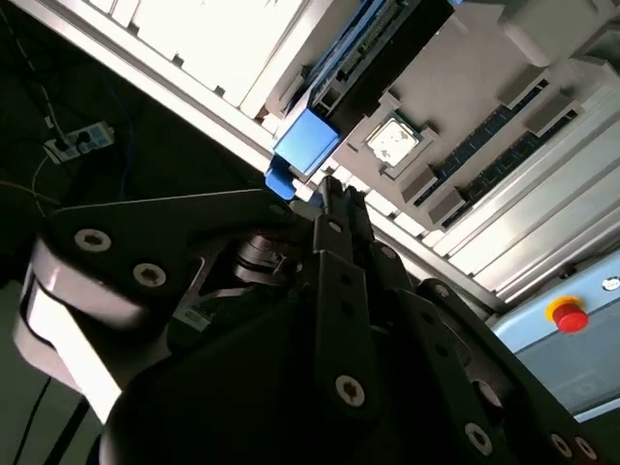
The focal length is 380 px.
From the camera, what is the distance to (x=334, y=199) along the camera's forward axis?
0.15 metres

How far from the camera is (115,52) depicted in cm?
31.1

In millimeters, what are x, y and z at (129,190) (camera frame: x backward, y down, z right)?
(-1290, -136, -607)

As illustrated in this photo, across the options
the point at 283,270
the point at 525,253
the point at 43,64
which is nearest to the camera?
the point at 283,270

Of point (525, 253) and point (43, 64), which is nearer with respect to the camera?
point (525, 253)

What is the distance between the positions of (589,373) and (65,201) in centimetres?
149.2

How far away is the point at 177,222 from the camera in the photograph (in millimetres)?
90

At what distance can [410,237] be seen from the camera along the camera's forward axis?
1.298ft

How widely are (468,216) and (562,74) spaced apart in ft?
0.47

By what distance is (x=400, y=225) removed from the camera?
38.7 cm

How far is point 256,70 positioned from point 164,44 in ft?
0.25

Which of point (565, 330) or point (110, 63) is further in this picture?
point (565, 330)

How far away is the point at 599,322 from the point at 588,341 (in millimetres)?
30

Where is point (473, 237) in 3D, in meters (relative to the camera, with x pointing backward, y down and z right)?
(-0.392, 0.007, 0.169)

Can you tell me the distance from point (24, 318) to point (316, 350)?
0.06 meters

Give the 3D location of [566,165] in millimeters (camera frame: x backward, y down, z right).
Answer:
(-347, -60, 236)

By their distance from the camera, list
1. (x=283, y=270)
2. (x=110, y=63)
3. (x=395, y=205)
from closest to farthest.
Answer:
(x=283, y=270) → (x=110, y=63) → (x=395, y=205)

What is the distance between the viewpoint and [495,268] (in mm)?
412

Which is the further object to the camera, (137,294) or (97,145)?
(97,145)

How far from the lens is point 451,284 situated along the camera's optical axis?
42.8 centimetres

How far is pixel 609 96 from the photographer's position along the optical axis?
31.4cm

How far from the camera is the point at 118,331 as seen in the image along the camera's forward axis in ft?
0.23

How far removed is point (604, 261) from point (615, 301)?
0.06m
